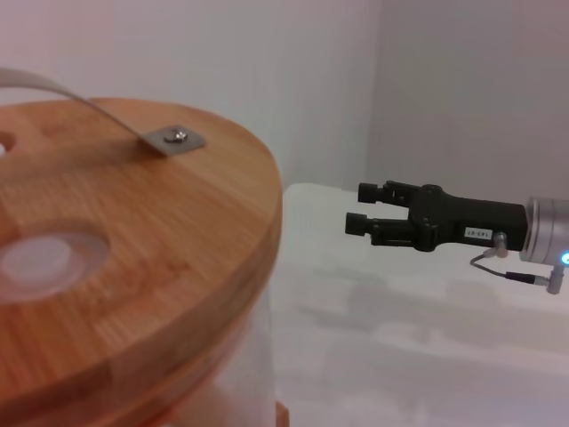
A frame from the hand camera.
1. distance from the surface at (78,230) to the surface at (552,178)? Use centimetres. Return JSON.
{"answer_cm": 99.0}
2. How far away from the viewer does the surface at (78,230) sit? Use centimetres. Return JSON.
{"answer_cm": 12.5}
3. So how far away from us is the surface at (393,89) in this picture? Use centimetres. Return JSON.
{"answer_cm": 100.4}
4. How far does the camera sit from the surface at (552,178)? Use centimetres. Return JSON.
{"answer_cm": 96.1}
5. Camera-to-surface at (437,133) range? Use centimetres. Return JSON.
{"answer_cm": 101.1}
